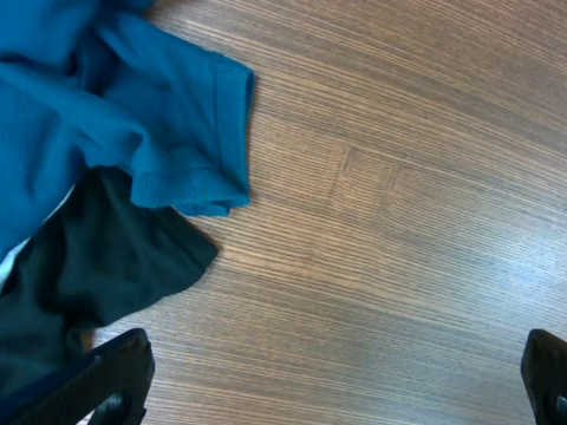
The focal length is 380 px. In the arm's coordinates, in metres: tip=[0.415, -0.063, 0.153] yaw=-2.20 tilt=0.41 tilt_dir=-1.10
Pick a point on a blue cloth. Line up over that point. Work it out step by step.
Blue cloth: at (82, 108)
Going straight down, the gripper lands at: (292, 240)
Gap right in the image ≈ -0.102 m
Gap up in the image ≈ 0.074 m
Image right, in the arm's axes = (cos(yaw), sin(yaw)) = (cos(-2.20), sin(-2.20)) = (-0.589, -0.808)
Image up, in the arm's axes = (-sin(yaw), cos(yaw)) = (0.808, -0.589)
Move = gap right * image right + gap up * image up = -0.102 * (-0.589, -0.808) + 0.074 * (0.808, -0.589) = (0.120, 0.039) m
Goal = tip + move = (0.415, -0.063) + (0.120, 0.039) = (0.535, -0.024) m
Length of the move = sqrt(0.120^2 + 0.039^2) = 0.126 m
Lined up before moving (within 0.02 m)? 0.126 >= 0.02, so no
